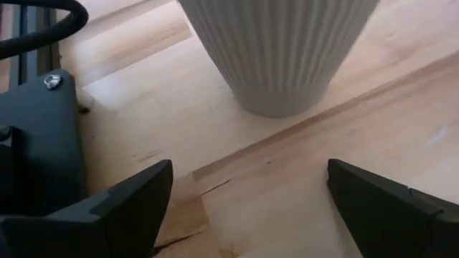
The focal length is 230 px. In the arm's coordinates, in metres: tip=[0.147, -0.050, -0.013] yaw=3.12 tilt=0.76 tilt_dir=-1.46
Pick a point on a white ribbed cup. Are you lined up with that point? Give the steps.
White ribbed cup: pixel (279, 49)
Spot straight below the gripper: (253, 176)
Error right in the image ≈ 0.012 m
Error up in the image ≈ 0.023 m
Image right, in the arm's axes = (cos(yaw), sin(yaw)) = (cos(3.12), sin(3.12)) = (-1.000, 0.022)
Image up, in the arm's axes = (-sin(yaw), cos(yaw)) = (-0.022, -1.000)
Move = error right × image right + error up × image up = 0.012 × (-1.000, 0.022) + 0.023 × (-0.022, -1.000) = (-0.013, -0.023) m
Goal = tip + move = (0.147, -0.050) + (-0.013, -0.023) = (0.134, -0.073) m
Length of the move = √((-0.013)² + (-0.023)²) = 0.026 m
Lined up (within 0.02 m)? 0.026 ≥ 0.02, so no
